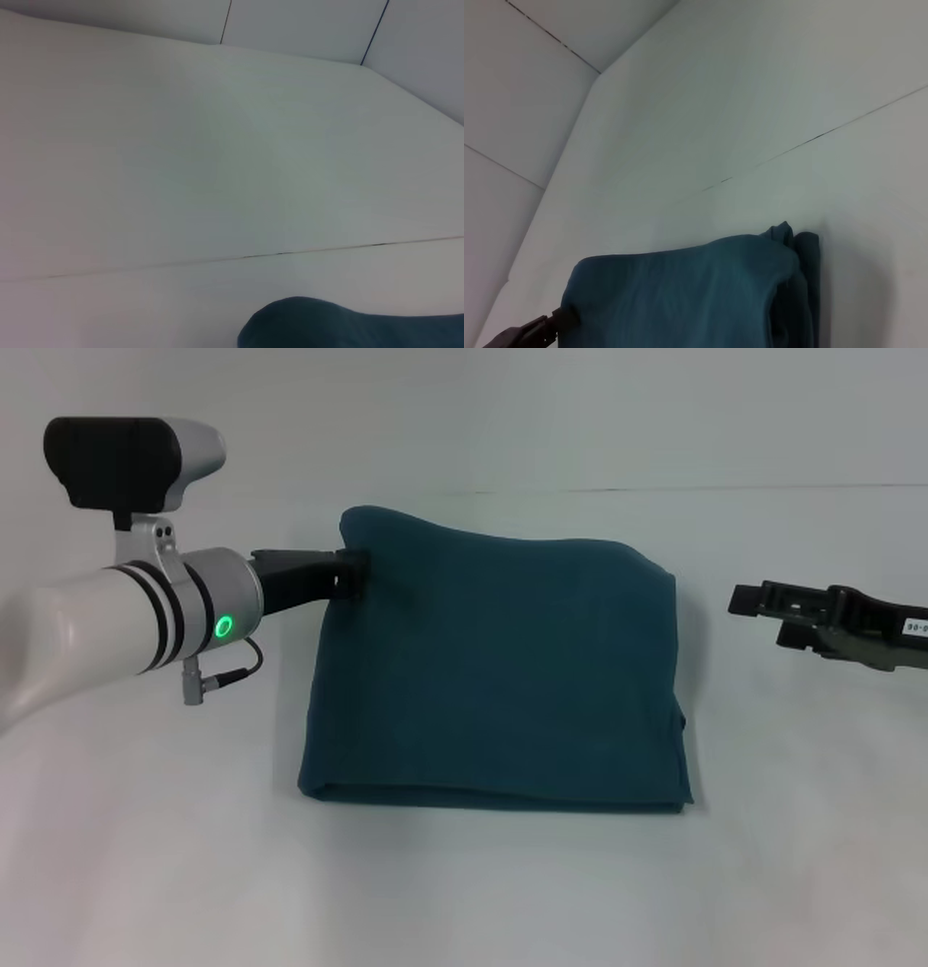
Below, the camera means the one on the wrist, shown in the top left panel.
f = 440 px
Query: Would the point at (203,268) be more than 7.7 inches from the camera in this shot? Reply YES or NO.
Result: YES
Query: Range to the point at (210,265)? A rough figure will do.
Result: approx. 13 inches
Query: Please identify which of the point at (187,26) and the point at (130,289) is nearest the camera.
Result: the point at (130,289)
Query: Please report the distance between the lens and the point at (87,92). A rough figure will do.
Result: approx. 21 inches
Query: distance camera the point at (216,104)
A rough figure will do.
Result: approx. 24 inches
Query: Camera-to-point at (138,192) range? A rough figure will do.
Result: approx. 15 inches
